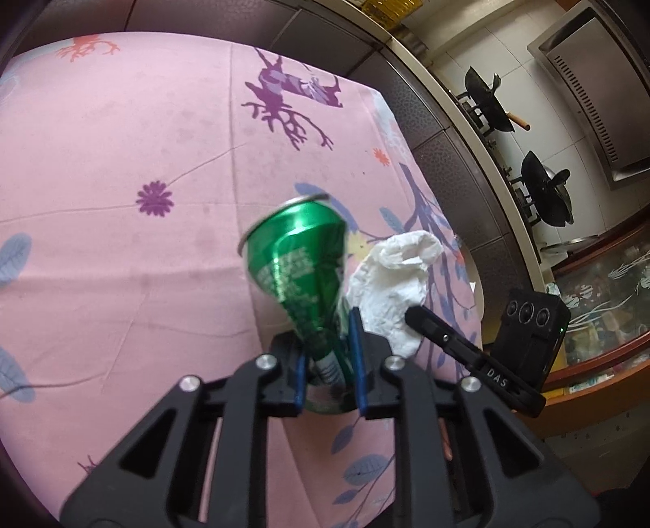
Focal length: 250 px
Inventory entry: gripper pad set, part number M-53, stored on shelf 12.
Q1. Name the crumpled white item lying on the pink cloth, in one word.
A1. Tissue

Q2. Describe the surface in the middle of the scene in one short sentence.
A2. It is a table covered with a pink cloth printed with flowers, leaves and a purple deer.

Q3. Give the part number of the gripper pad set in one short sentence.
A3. The part number of the gripper pad set is M-53.

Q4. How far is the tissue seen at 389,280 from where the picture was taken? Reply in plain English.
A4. The estimated depth of the tissue seen at 389,280 from the camera is 19.1 cm.

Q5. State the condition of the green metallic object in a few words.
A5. Crushed and dented

